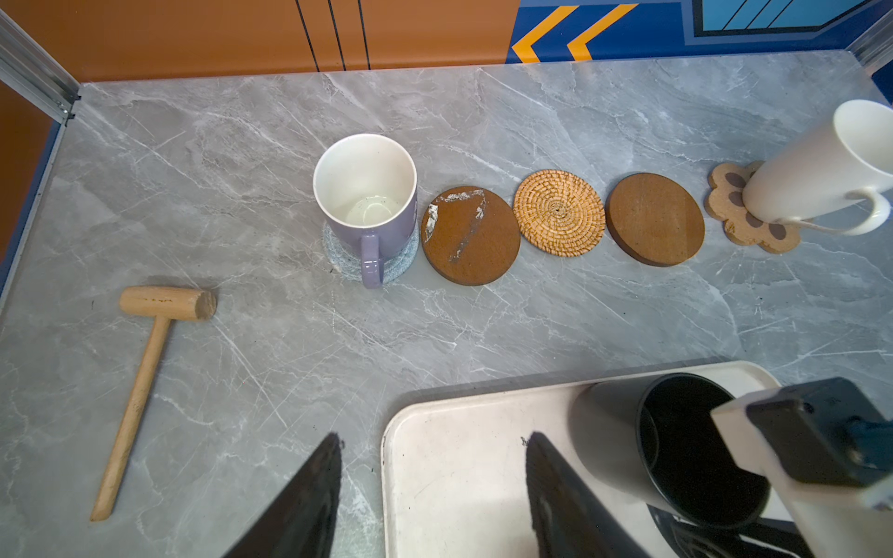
I want to add a text label beside the wooden mallet at (144, 376) on its side away from the gripper. Should it go to the left or right of the wooden mallet at (144, 376)?

left

Where should a text box go to avoid covering the wooden mallet at (144, 376), left or right?

right

With x increasing to the right across the image, is the x-coordinate of the lavender mug at (366, 203) greater than that of the matte black mug at (685, 450)?

no

If a vertical line swept across the image from right to left, which would it hit last: the matte black mug at (685, 450) or the lavender mug at (366, 203)?

the lavender mug

